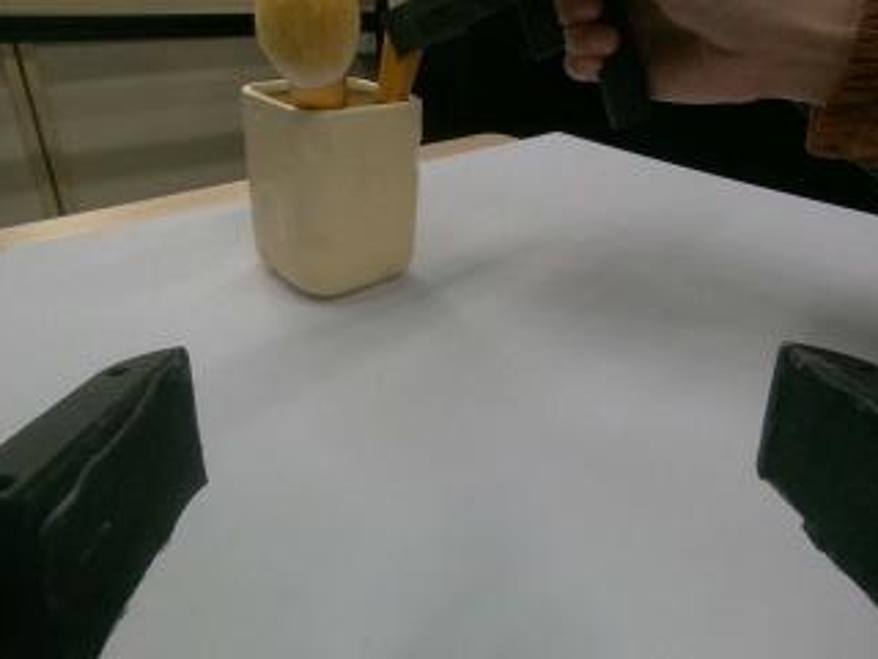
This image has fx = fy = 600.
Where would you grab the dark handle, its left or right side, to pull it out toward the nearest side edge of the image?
right
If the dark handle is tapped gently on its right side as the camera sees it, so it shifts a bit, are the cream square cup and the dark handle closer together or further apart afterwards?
closer together
